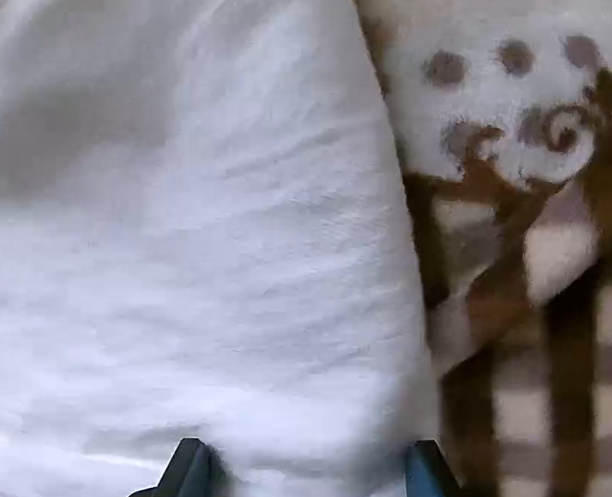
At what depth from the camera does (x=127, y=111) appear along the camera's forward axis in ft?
0.370

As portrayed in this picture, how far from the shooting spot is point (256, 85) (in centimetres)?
10.1

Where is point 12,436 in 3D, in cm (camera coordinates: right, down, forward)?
(-11.8, 6.9, 14.5)

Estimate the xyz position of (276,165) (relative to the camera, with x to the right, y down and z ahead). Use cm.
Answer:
(-0.7, -1.9, 10.5)

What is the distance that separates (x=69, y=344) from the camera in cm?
13.2

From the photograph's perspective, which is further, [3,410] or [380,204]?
[3,410]

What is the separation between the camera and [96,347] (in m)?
0.129

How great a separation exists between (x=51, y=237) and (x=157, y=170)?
0.044 meters

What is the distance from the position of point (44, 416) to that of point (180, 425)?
0.198 feet

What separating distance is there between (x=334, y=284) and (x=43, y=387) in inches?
4.30

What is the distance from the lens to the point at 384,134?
0.103m

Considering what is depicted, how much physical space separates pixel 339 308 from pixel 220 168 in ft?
0.144

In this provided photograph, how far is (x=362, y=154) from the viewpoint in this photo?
0.102 metres

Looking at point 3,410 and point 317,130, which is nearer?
point 317,130

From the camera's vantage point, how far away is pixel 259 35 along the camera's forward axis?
99 millimetres

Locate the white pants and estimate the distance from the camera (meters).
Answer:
[130, 242], 0.121 meters

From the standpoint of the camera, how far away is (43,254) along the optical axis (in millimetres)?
129
